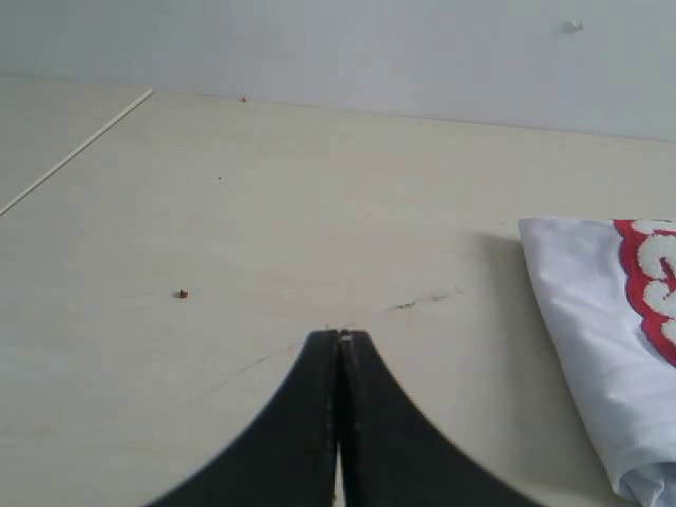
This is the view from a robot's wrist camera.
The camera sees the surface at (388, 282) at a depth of 40.1 cm.
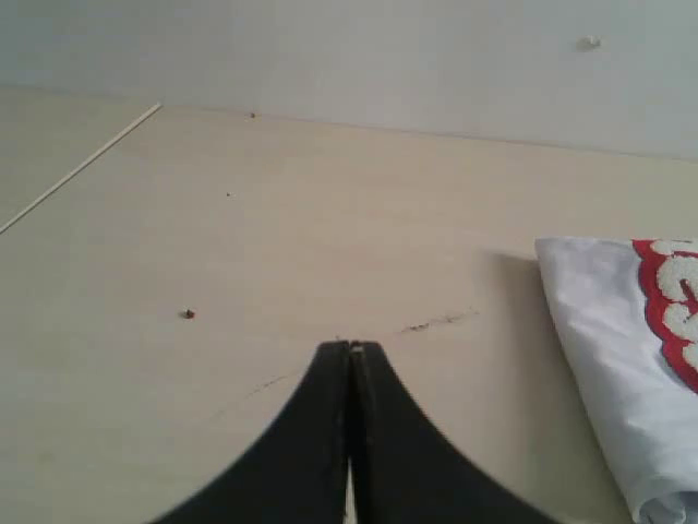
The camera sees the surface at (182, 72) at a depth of 67.4 cm.
